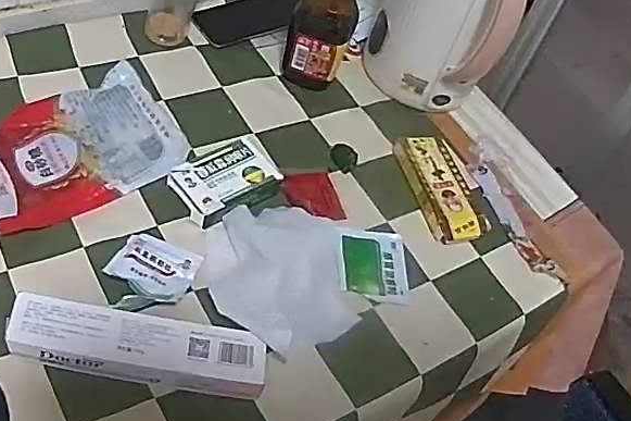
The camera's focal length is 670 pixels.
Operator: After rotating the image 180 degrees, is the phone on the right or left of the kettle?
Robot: right
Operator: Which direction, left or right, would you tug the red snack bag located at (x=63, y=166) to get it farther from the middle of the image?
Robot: left
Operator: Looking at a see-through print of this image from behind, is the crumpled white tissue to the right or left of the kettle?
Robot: right
